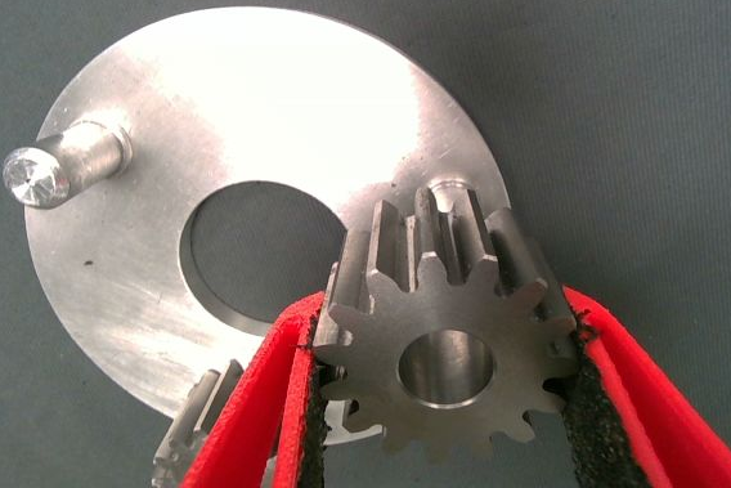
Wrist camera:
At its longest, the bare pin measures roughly 27mm.
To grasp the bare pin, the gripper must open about 14mm.
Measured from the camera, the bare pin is 101mm away.
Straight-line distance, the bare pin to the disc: 37mm.
